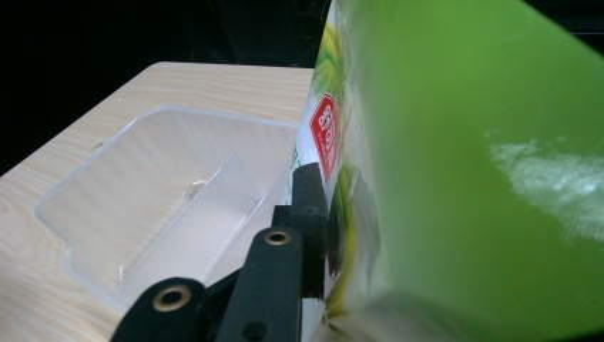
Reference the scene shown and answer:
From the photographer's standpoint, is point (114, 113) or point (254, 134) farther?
point (114, 113)

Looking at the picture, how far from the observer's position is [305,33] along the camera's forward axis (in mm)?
1516

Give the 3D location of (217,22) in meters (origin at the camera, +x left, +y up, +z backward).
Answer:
(0.382, 0.674, -1.399)

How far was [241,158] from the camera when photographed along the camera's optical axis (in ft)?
0.87

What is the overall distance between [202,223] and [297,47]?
1455mm

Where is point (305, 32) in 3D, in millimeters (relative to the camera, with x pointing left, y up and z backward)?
(-20, 677, -1508)

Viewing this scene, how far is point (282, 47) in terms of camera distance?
1.54 metres

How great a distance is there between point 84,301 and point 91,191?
0.10 metres

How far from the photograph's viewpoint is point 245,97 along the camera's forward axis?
1.416 ft

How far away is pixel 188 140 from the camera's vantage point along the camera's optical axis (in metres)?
0.29

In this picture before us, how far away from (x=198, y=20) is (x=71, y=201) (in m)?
1.29

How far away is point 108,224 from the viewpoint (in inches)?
10.22

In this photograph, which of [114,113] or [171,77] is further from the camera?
[171,77]

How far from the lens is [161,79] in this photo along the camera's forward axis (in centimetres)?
53.3

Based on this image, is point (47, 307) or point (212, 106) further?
point (212, 106)

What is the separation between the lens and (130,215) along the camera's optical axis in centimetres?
27.8

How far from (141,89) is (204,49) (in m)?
0.95

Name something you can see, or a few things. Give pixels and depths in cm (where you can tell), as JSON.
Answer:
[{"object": "pouch", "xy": [462, 177]}, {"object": "tray", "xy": [155, 185], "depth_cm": 29.6}]
